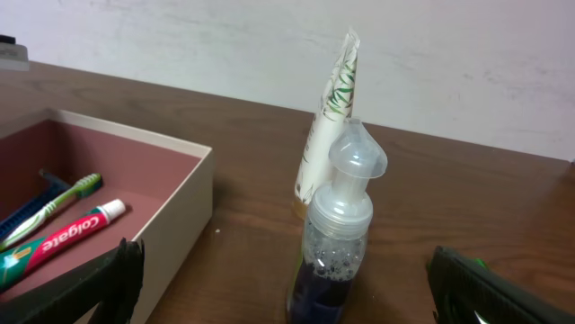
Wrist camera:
### what sideways move puts the gripper in line with the red Colgate toothpaste tube at (21, 259)? Roughly is fine.
Left 0.22 metres

### How far sideways must you move the gripper to be aligned with the toothbrush at (88, 184)? Roughly is fine.
Left 0.21 metres

### Along the approach axis only, how far from the fingertips to the red Colgate toothpaste tube at (21, 259)? Roughly is fine.
0.11 metres

